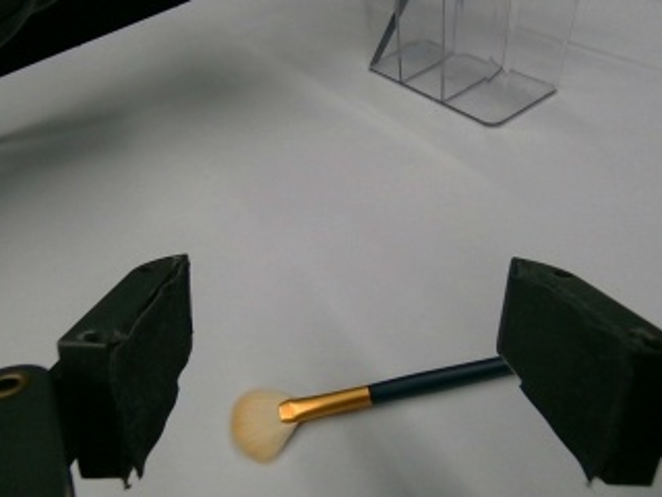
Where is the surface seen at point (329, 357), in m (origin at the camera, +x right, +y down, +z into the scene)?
(-0.001, 0.046, 0.190)

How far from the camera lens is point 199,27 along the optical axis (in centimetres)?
48.3

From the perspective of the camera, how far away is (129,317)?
69 millimetres

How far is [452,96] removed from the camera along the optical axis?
0.945 ft

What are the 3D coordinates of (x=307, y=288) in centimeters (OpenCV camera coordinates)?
(-1.2, 1.9, 21.7)

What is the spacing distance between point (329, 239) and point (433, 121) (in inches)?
4.49

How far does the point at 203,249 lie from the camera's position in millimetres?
248

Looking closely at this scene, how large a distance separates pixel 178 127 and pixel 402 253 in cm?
21.9

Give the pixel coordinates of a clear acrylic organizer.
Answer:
(472,56)

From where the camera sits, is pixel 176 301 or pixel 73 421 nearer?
pixel 73 421

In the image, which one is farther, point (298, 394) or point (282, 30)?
point (282, 30)

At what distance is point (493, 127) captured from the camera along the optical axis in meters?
0.275

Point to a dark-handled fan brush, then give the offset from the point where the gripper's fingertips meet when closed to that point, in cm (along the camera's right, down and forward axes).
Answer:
(381, 396), offset (1.8, 4.9, 5.9)

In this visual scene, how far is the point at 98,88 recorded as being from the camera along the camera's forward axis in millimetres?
422

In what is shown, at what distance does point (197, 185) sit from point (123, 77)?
0.220 meters

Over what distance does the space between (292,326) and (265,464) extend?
6.0 centimetres

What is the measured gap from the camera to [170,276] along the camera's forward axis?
0.086 metres

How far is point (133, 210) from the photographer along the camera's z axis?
284 mm

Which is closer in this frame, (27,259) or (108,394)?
(108,394)
